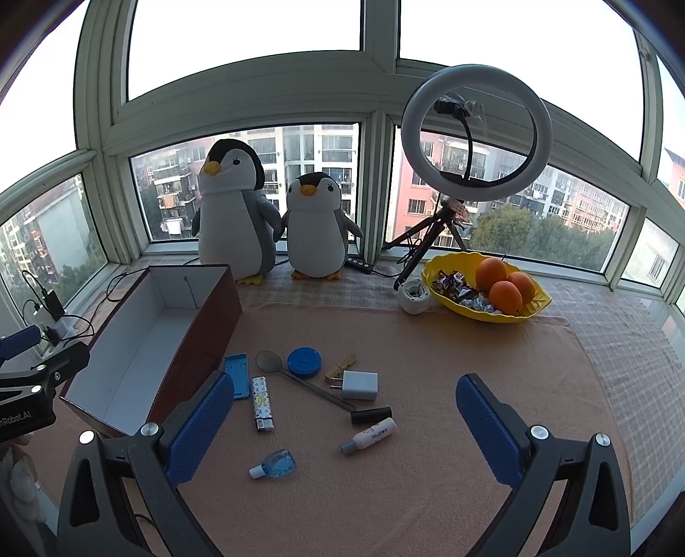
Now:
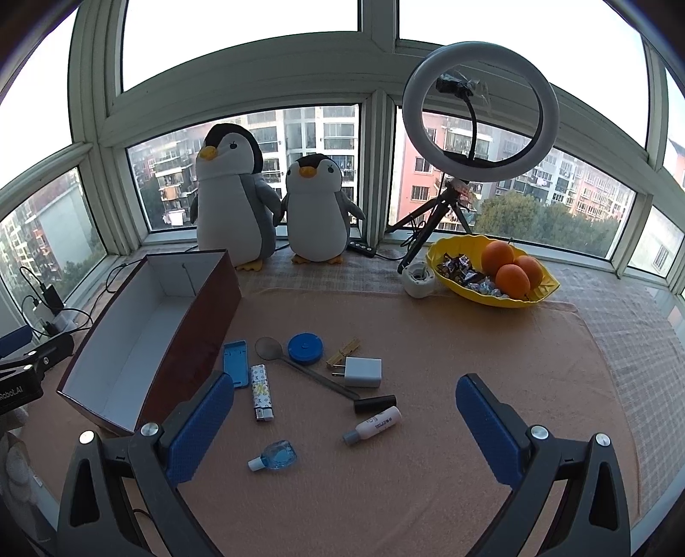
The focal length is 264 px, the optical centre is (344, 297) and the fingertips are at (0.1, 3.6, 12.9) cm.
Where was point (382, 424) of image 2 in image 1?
[378, 435]
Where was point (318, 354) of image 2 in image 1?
[317, 368]
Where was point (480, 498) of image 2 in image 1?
[473, 505]
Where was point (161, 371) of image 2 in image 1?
[166, 382]
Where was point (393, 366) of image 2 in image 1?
[388, 380]
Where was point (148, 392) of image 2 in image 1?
[153, 403]
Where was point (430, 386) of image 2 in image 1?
[424, 398]
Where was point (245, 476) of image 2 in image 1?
[245, 482]
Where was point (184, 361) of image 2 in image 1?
[187, 372]
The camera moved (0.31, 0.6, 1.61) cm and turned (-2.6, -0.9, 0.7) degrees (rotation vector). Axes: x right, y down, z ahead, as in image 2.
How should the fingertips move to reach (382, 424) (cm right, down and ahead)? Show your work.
In image 1: (378, 435)
Lens distortion: too large to triangulate
Estimated depth ≈ 27.6 cm
Right of the camera ≈ 4.5 cm
Down from the camera ≈ 14.6 cm
Offset = (right, down, depth) - fingertips = (4.5, 14.6, 27.6) - (0.1, 3.6, 12.9) = (4.4, 11.0, 14.7) cm
Between the fingers? no
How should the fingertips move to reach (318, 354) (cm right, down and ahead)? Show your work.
In image 1: (317, 368)
Lens distortion: small
With the camera's turn undone = (317, 368) rotated by (2.6, 0.9, -0.7) degrees = (322, 356)
Shift in x = 322 - 318 = 4 px, too small to triangulate
Estimated depth ≈ 35.8 cm
Right of the camera ≈ -3.5 cm
Down from the camera ≈ 7.9 cm
Offset = (right, down, depth) - fingertips = (-3.5, 7.9, 35.8) - (0.1, 3.6, 12.9) = (-3.6, 4.3, 22.9) cm
Between the fingers? no
